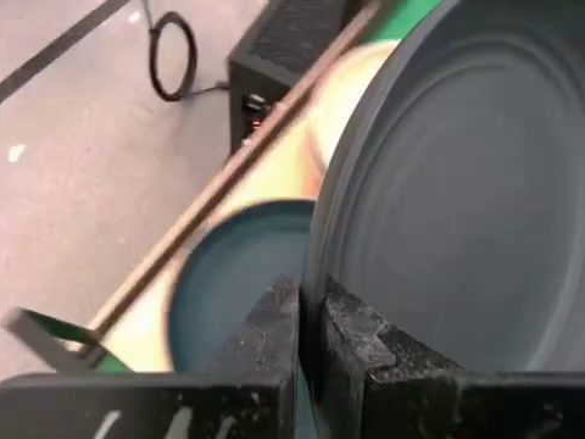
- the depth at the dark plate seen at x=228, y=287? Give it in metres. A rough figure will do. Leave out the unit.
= 0.34
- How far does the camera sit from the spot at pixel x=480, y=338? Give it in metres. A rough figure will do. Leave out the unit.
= 0.17
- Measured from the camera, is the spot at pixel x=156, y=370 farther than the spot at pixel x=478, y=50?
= Yes
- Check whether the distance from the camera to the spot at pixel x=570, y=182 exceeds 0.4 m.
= No
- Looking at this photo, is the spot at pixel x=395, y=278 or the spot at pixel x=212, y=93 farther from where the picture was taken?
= spot at pixel x=212, y=93
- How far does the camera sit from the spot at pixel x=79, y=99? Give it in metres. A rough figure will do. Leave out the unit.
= 1.39
